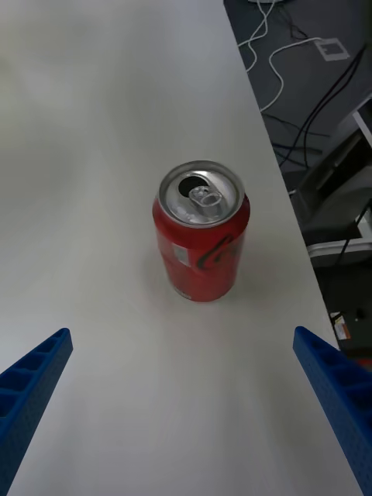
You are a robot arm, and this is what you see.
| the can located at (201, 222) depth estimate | 18.5 centimeters. |
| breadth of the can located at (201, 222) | 6.0 centimeters. |
